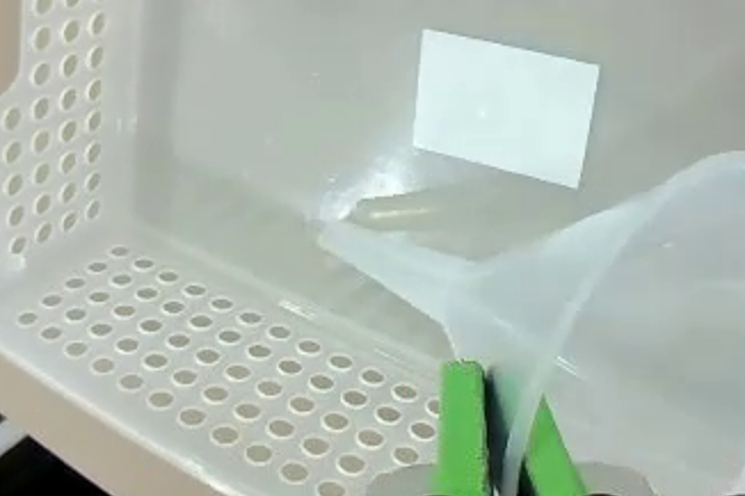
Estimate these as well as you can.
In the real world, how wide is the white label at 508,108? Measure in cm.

3.5cm.

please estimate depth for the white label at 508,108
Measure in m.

0.225m.

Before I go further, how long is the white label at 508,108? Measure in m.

0.050m.

